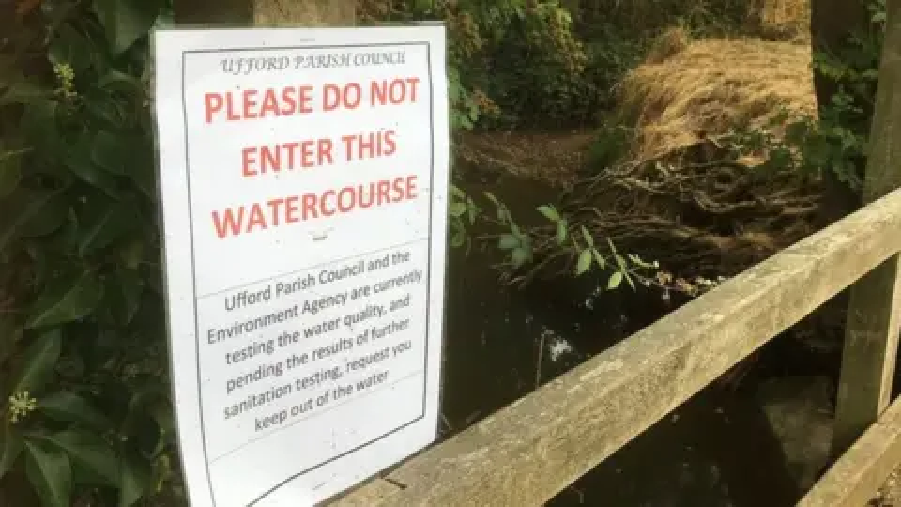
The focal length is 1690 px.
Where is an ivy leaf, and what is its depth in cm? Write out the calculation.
Pixel: (66, 301)
Opposite edges: (27, 323), (100, 282)
Size in the image = sqrt((100 - 27)**2 + (323 - 282)**2) = 84 px
True size ~ 6.3 cm
Depth = focal length * true size / size in the image = 1690 * 6.3 / 84 = 126.8 cm
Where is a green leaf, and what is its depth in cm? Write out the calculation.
Pixel: (87, 457)
Opposite edges: (59, 432), (117, 479)
Size in the image = sqrt((117 - 59)**2 + (479 - 432)**2) = 75 px
True size ~ 5.7 cm
Depth = focal length * true size / size in the image = 1690 * 5.7 / 75 = 128.4 cm
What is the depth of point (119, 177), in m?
1.273
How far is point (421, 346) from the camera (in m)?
1.303
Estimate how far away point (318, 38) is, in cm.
116.6
